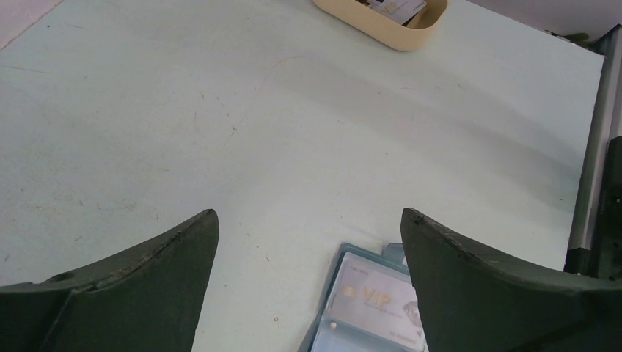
Guess how far the card holder at (334, 323) is from the lens.
=> roughly 11.4 in
Which one's nearer, point (108, 184) or point (447, 286)?
=> point (447, 286)
Let me know the depth of the whitish VIP card at (374, 297).
=> roughly 11.7 in
In terms of depth, which comes first from the camera: point (182, 89) or point (515, 25)?
=> point (182, 89)
